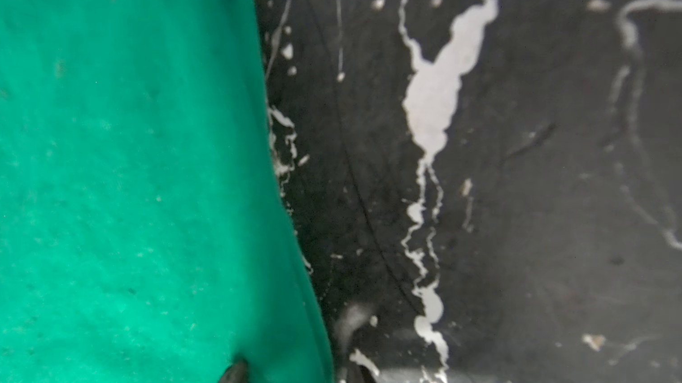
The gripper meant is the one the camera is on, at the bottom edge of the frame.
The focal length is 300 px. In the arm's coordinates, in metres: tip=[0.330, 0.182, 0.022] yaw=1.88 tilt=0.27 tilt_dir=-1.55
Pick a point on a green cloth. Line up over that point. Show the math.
Green cloth: at (90, 255)
Where the gripper would land: (299, 381)
Error right in the picture ≈ -0.071 m
Error up in the picture ≈ 0.032 m
Picture right, in the arm's axes = (cos(yaw), sin(yaw)) = (cos(1.88), sin(1.88)) = (-0.304, 0.953)
Picture up, in the arm's axes = (-sin(yaw), cos(yaw)) = (-0.953, -0.304)
Move = error right · picture right + error up · picture up = -0.071 · (-0.304, 0.953) + 0.032 · (-0.953, -0.304) = (-0.009, -0.077) m
Goal = tip + move = (0.330, 0.182) + (-0.009, -0.077) = (0.321, 0.105) m
Distance to move = √((-0.009)² + (-0.077)²) = 0.078 m
Lined up before moving (within 0.02 m)? 0.078 ≥ 0.02, so no
